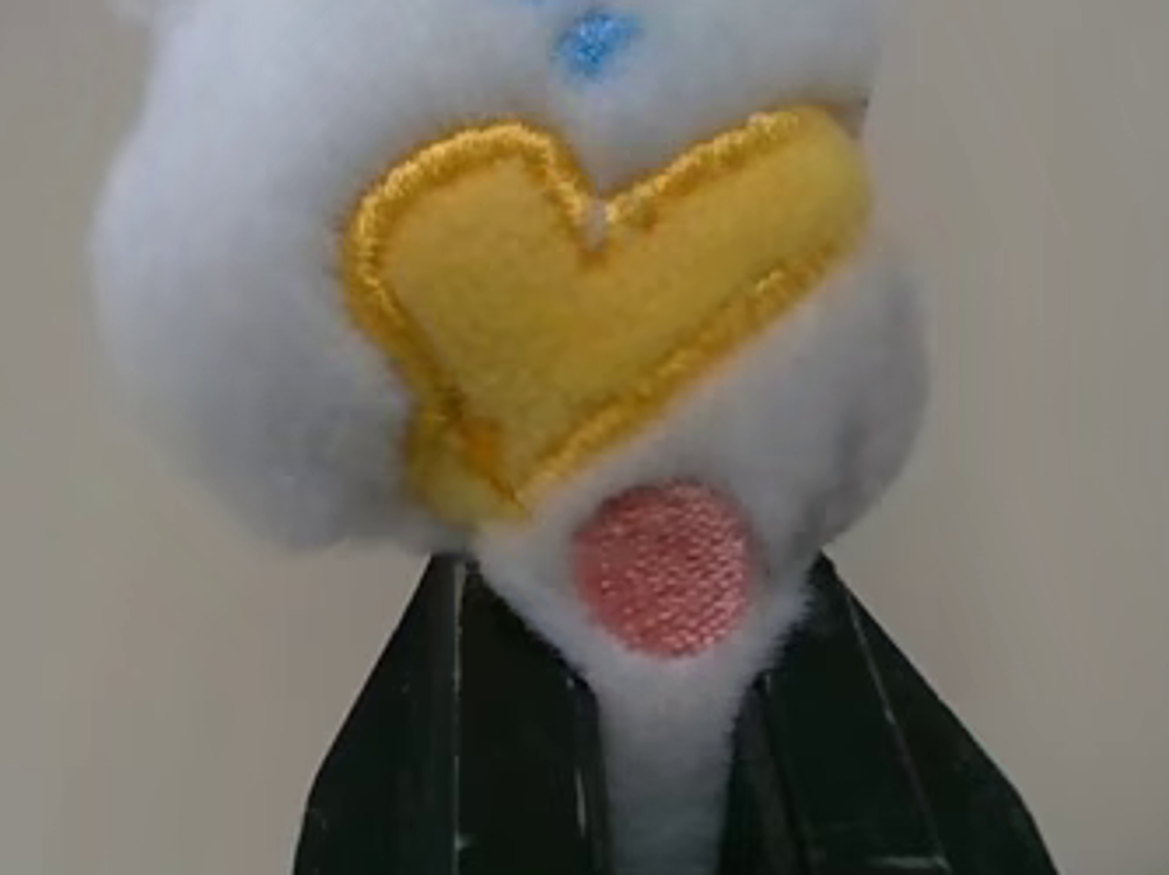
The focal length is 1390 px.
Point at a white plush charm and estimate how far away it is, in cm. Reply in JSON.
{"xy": [512, 197], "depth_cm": 7.2}
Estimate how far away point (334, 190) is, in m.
0.072
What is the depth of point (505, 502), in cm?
7.3
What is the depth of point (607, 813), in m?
0.065
